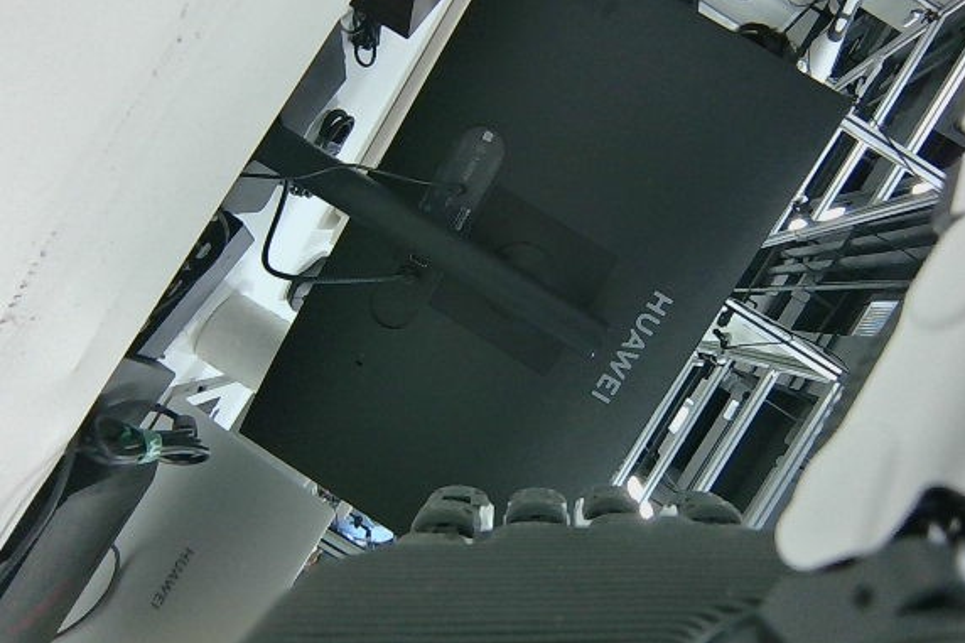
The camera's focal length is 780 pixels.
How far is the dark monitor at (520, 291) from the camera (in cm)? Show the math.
True size ≈ 52.0 cm
Opposite edges: (385, 521), (686, 9)
Size in pixels = sqrt((686 - 385)^2 + (521 - 9)^2) = 594 px
Depth = focal length * true size / size in pixels = 780 * 52.0 / 594 = 68.3 cm
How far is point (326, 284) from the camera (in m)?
0.697
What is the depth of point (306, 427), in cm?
71.7
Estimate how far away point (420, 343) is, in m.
0.689
